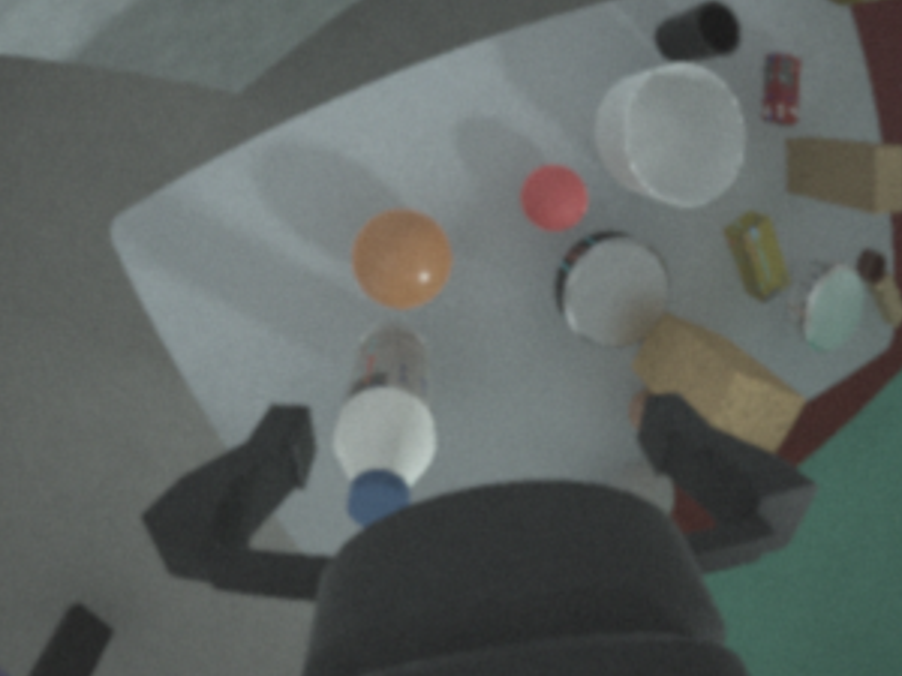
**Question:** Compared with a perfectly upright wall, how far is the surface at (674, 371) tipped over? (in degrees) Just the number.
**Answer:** 0

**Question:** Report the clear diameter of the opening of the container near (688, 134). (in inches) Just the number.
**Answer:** 4

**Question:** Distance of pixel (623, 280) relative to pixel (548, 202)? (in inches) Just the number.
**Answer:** 3

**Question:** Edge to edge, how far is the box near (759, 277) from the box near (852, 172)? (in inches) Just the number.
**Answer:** 2

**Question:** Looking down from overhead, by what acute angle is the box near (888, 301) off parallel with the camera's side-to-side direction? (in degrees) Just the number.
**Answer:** 42

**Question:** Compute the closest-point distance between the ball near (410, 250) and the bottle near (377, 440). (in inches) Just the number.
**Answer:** 1

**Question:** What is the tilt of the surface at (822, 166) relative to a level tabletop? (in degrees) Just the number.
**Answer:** 90

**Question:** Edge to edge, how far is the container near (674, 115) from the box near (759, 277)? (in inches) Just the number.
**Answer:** 2

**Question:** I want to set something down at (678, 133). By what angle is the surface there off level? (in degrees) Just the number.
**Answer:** 0

